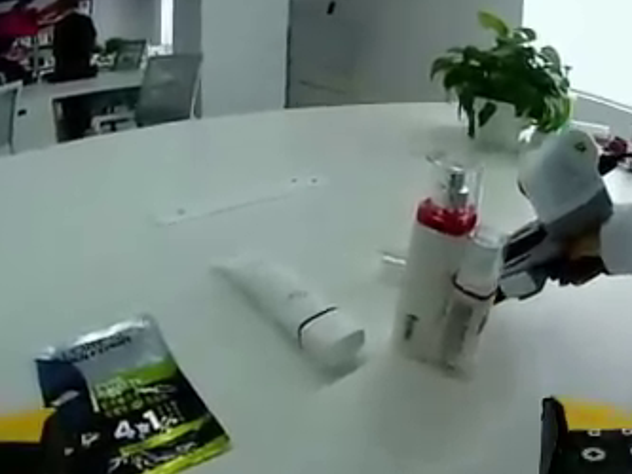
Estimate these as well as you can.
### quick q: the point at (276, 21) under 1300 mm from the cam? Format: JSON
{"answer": false}

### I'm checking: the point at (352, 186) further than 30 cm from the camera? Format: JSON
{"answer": true}

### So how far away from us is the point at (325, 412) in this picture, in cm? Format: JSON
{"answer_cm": 27}

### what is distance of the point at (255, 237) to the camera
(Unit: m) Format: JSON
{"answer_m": 0.48}

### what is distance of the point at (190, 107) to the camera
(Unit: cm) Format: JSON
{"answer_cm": 192}

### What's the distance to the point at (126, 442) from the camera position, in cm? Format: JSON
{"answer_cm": 22}

